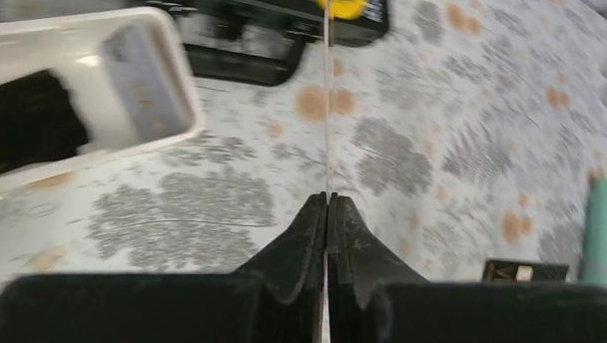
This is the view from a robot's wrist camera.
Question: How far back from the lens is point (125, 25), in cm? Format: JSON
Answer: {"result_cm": 31.7}

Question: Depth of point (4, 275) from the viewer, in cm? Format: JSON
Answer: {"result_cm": 30.9}

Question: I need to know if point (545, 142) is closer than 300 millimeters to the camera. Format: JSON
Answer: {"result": false}

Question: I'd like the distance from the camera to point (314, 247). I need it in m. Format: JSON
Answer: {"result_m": 0.094}

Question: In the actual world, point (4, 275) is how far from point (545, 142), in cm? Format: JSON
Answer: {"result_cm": 71.6}

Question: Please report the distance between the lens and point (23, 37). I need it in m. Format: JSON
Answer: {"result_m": 0.276}

